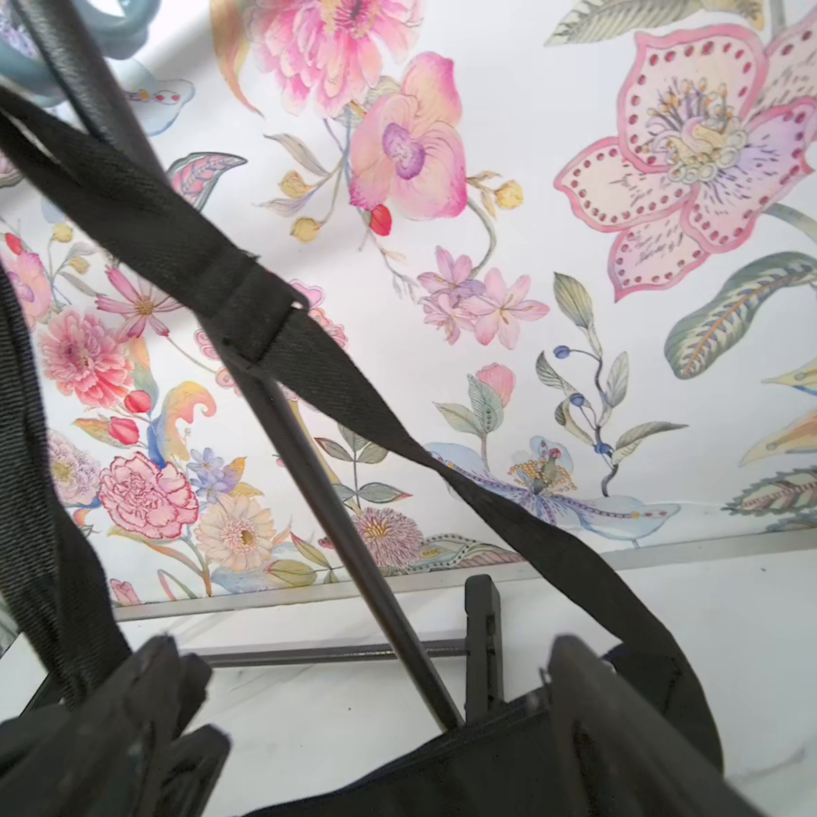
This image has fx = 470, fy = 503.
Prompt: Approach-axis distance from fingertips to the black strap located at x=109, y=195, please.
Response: about 8.3 centimeters

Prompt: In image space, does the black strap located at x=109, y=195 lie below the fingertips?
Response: no

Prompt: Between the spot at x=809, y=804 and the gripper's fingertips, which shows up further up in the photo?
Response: the gripper's fingertips

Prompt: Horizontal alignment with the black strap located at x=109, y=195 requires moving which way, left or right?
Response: left

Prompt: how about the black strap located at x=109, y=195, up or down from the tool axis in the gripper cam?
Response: up

